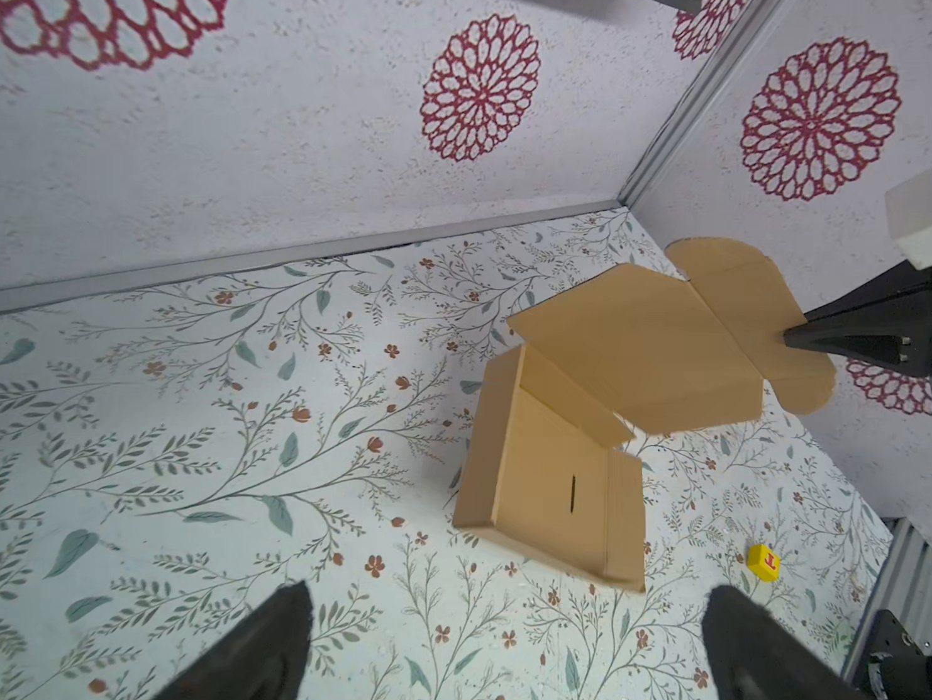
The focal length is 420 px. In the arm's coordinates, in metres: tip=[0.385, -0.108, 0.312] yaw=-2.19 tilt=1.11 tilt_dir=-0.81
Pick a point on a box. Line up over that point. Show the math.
Box: pixel (653, 349)
Where the gripper would land: (371, 659)
Offset right in the image ≈ 0.162 m
Offset up in the image ≈ 0.190 m
Image right, in the arm's axes = (cos(yaw), sin(yaw)) = (cos(-2.19), sin(-2.19)) = (-0.580, -0.814)
Image up, in the arm's axes = (-sin(yaw), cos(yaw)) = (0.814, -0.580)
Move = offset right × image right + offset up × image up = 0.162 × (-0.580, -0.814) + 0.190 × (0.814, -0.580) = (0.061, -0.242) m
New position = tip + move = (0.385, -0.108) + (0.061, -0.242) = (0.446, -0.350) m
Distance to move = √(0.061² + (-0.242)²) = 0.250 m
Lined up to begin with (within 0.02 m)? 0.250 ≥ 0.02, so no
